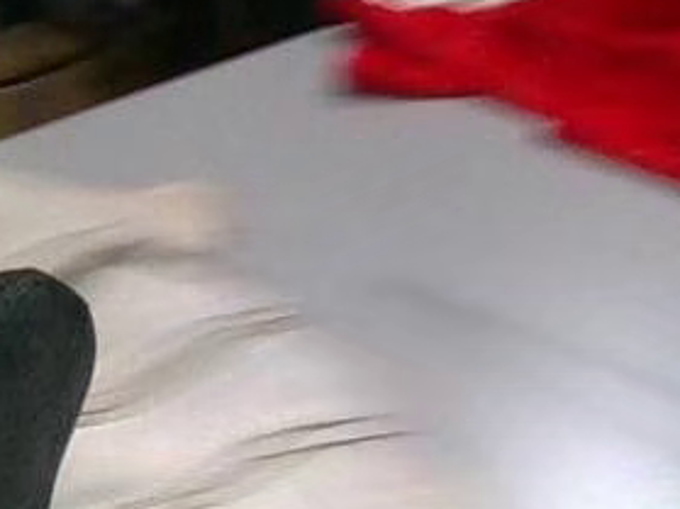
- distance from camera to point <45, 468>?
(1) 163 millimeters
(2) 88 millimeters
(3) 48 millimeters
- (2) 88 millimeters
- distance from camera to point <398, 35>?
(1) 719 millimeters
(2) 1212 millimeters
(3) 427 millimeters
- (1) 719 millimeters
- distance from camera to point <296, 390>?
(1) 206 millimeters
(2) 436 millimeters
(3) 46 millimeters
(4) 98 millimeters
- (1) 206 millimeters
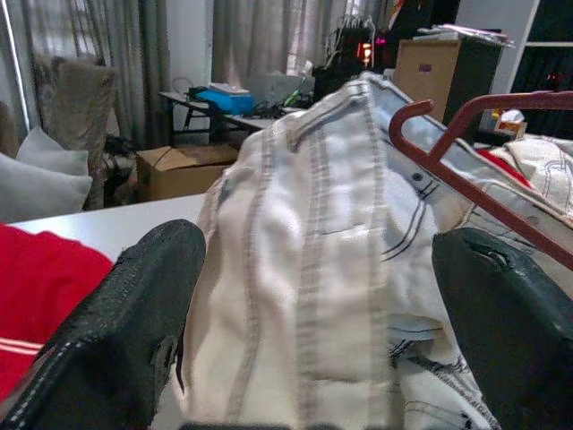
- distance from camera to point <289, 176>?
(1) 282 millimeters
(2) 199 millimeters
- (2) 199 millimeters
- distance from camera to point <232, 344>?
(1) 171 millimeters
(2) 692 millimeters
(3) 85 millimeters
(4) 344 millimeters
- (1) 171 millimeters
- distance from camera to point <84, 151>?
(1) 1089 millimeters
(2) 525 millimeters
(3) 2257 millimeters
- (1) 1089 millimeters
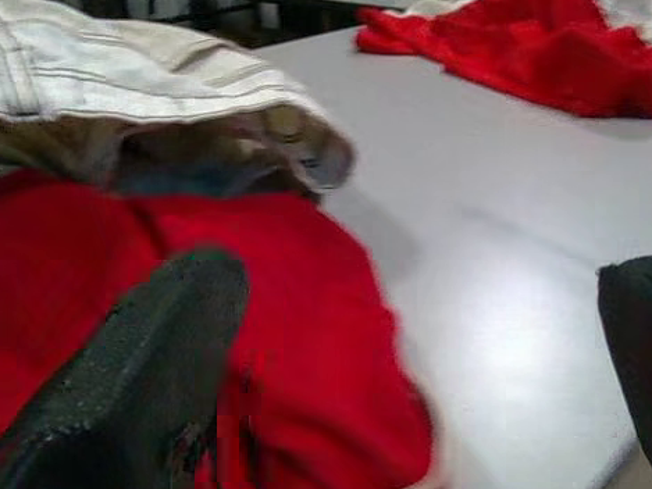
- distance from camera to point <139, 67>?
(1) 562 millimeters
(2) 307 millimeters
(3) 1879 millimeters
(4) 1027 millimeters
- (2) 307 millimeters
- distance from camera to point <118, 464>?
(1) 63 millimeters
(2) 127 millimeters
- (1) 63 millimeters
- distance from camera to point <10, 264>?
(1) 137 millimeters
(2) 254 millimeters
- (2) 254 millimeters
